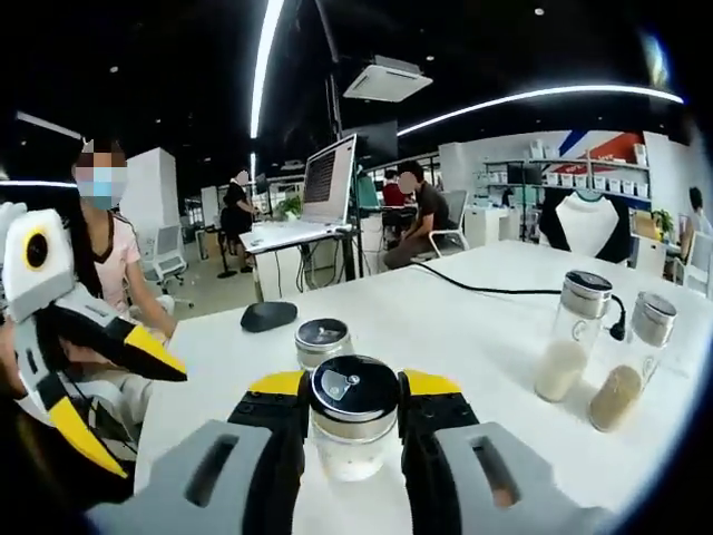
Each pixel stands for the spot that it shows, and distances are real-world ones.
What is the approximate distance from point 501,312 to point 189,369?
0.495m

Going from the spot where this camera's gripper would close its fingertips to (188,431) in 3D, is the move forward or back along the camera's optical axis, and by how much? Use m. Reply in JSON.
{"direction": "forward", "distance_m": 0.020}

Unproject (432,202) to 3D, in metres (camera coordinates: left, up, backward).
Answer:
(-0.674, 0.547, -1.862)

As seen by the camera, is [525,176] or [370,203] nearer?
[370,203]

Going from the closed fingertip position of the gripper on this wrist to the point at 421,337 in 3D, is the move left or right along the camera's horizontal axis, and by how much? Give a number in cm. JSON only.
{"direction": "right", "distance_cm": 8.5}

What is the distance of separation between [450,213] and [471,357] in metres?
1.888

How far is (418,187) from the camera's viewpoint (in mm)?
1892

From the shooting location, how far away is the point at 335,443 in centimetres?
9.3

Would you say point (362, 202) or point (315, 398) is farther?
point (362, 202)

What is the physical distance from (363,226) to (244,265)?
2.741m

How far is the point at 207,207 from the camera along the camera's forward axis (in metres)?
4.782

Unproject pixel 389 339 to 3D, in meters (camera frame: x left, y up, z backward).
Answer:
(-0.051, -0.102, -0.316)

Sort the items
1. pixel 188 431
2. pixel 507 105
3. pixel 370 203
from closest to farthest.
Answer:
1. pixel 188 431
2. pixel 370 203
3. pixel 507 105

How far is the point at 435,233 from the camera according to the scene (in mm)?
1845

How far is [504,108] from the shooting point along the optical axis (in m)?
3.295

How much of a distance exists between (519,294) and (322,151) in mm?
704

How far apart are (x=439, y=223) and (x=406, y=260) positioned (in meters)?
0.439

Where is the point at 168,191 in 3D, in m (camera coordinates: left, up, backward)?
(3.813, 1.564, -3.562)

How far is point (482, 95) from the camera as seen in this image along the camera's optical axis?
2696 millimetres

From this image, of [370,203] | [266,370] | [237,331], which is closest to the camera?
[266,370]

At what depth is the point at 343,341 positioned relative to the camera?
0.563 ft

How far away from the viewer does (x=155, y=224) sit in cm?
317.3

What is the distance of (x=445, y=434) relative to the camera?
0.051 metres

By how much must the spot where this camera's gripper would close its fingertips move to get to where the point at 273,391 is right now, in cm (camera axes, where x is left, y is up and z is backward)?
(4.4, 0.4, 4.6)

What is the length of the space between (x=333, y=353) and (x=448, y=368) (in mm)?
155

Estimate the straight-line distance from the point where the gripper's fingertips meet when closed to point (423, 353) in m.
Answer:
0.176

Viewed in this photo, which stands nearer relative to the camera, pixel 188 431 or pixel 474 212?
pixel 188 431
